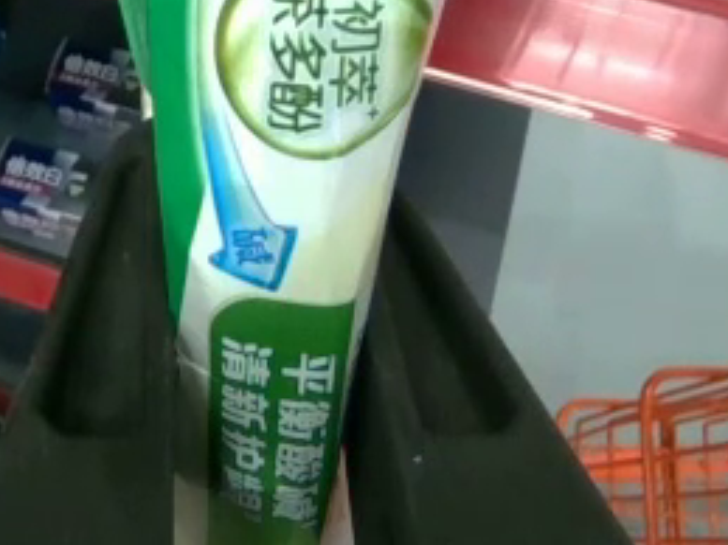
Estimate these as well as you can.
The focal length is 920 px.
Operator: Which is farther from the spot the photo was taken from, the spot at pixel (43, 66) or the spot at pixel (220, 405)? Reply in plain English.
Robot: The more distant is the spot at pixel (43, 66).
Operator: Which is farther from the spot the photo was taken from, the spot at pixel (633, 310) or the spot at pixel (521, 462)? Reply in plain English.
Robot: The more distant is the spot at pixel (633, 310).
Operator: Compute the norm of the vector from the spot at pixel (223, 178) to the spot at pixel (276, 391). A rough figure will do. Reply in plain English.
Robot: ~1 inch
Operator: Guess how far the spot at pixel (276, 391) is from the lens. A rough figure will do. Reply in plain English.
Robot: It's about 3 inches away.
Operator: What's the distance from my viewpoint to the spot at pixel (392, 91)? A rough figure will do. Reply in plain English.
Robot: Close to 3 inches.
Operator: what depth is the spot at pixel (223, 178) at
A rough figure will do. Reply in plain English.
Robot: That's 3 inches.
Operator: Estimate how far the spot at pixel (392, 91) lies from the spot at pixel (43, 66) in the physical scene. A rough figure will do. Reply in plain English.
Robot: ~24 inches
